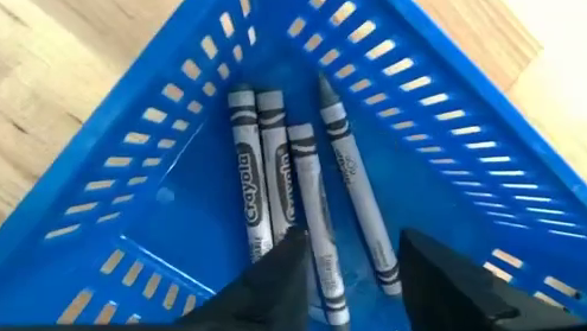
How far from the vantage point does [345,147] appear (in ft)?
0.452

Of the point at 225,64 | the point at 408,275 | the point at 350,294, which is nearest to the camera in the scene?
the point at 408,275

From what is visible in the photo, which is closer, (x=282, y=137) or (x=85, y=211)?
(x=85, y=211)

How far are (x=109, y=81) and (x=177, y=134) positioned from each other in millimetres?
30

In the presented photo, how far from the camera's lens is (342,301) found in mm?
142

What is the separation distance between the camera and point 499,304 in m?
0.060

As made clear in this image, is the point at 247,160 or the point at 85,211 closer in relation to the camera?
the point at 85,211

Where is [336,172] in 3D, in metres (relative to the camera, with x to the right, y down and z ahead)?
(0.016, 0.003, 0.145)

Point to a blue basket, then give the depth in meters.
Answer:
[477, 166], 0.125 meters

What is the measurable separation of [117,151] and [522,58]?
159 millimetres

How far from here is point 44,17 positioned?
126 millimetres

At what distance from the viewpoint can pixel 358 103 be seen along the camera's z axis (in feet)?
0.461

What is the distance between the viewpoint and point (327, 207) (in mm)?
139

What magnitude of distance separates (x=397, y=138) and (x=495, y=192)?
4.0 cm

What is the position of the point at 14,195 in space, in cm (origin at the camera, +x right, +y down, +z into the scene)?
(-9.0, 1.0, 13.0)

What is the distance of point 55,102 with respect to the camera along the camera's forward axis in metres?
0.129

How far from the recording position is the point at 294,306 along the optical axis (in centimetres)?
7.3

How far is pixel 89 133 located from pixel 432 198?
0.408ft
